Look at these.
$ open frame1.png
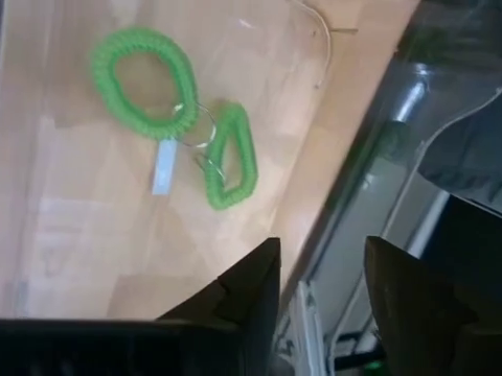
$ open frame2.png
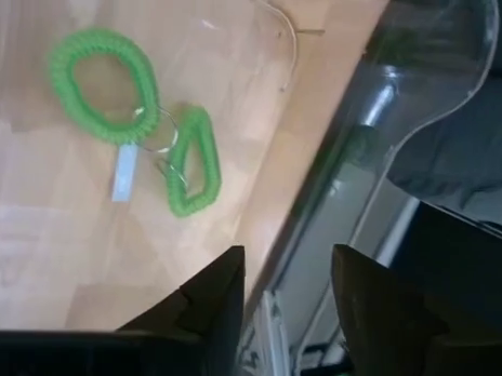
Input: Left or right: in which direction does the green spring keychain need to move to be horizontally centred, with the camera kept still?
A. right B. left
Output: A
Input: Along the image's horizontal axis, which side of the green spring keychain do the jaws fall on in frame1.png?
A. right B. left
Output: A
